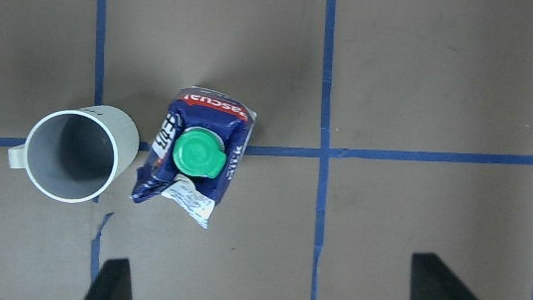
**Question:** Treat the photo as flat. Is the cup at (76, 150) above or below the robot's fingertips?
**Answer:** Above.

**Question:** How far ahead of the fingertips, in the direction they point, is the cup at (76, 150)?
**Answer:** 340 millimeters.

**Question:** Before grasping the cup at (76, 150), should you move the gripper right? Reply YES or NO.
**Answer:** NO.

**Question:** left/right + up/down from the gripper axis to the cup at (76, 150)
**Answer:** Left by 184 millimeters / down by 35 millimeters.

